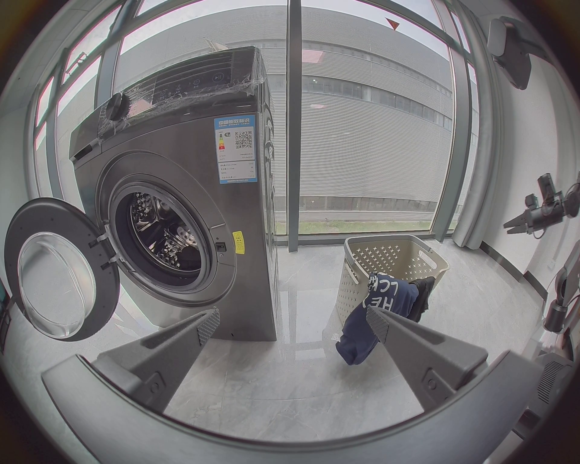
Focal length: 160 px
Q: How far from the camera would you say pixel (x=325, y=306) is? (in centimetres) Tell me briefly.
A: Along the camera's viewing axis, pixel (x=325, y=306) is 71.1 centimetres out.
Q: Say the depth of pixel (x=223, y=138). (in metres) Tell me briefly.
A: The distance from the camera to pixel (x=223, y=138) is 0.220 metres.
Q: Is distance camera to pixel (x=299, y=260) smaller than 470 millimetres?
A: no
